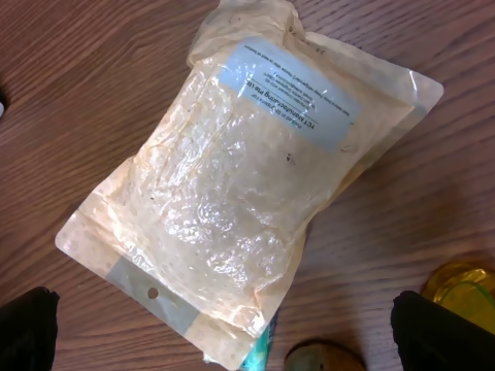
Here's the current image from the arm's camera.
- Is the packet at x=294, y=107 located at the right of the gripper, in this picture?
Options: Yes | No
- Yes
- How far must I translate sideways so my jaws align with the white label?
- right: 0.019 meters
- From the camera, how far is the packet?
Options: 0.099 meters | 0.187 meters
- 0.187 meters
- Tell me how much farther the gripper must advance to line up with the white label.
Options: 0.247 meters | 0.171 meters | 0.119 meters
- 0.119 meters
